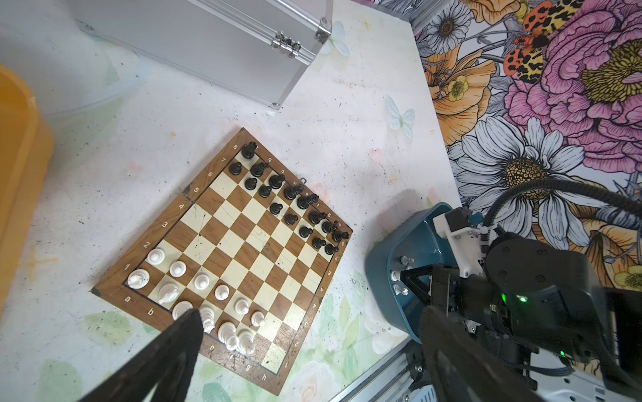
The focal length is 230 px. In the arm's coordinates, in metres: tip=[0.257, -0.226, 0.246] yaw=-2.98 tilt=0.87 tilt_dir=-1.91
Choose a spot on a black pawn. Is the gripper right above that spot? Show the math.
Black pawn: pixel (235, 168)
Going straight down, the gripper lands at: (223, 283)
Gap right in the picture ≈ 0.001 m
Gap up in the picture ≈ 0.138 m
Picture right, in the arm's axes = (cos(yaw), sin(yaw)) = (cos(-2.98), sin(-2.98)) = (-0.987, -0.161)
Picture up, in the arm's axes = (-sin(yaw), cos(yaw)) = (0.161, -0.987)
Move = gap right × picture right + gap up × picture up = 0.001 × (-0.987, -0.161) + 0.138 × (0.161, -0.987) = (0.021, -0.136) m
Goal = tip + move = (0.257, -0.226) + (0.021, -0.136) = (0.278, -0.362) m
Distance to move = √(0.021² + (-0.136)²) = 0.138 m
Lined up (within 0.02 m)? 0.138 ≥ 0.02, so no
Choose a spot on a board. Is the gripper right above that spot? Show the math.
Board: pixel (217, 229)
Going straight down, the gripper lands at: (223, 283)
Gap right in the picture ≈ -0.014 m
Gap up in the picture ≈ 0.060 m
Picture right, in the arm's axes = (cos(yaw), sin(yaw)) = (cos(-2.98), sin(-2.98)) = (-0.987, -0.161)
Picture up, in the arm's axes = (-sin(yaw), cos(yaw)) = (0.161, -0.987)
Move = gap right × picture right + gap up × picture up = -0.014 × (-0.987, -0.161) + 0.060 × (0.161, -0.987) = (0.023, -0.057) m
Goal = tip + move = (0.257, -0.226) + (0.023, -0.057) = (0.280, -0.283) m
Distance to move = √(0.023² + (-0.057)²) = 0.061 m
Lined up (within 0.02 m)? 0.061 ≥ 0.02, so no
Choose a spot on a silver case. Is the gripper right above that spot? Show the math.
Silver case: pixel (219, 39)
Going straight down, the gripper lands at: (223, 283)
Gap right in the picture ≈ -0.039 m
Gap up in the picture ≈ 0.256 m
Picture right, in the arm's axes = (cos(yaw), sin(yaw)) = (cos(-2.98), sin(-2.98)) = (-0.987, -0.161)
Picture up, in the arm's axes = (-sin(yaw), cos(yaw)) = (0.161, -0.987)
Move = gap right × picture right + gap up × picture up = -0.039 × (-0.987, -0.161) + 0.256 × (0.161, -0.987) = (0.080, -0.246) m
Goal = tip + move = (0.257, -0.226) + (0.080, -0.246) = (0.337, -0.472) m
Distance to move = √(0.080² + (-0.246)²) = 0.259 m
Lined up (within 0.02 m)? 0.259 ≥ 0.02, so no
